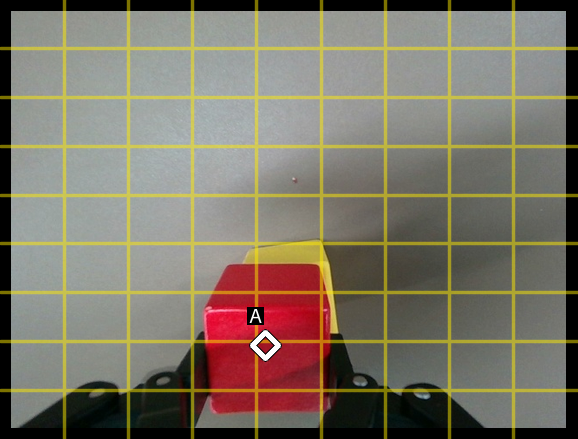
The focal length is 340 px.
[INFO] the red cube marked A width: 5.0 cm
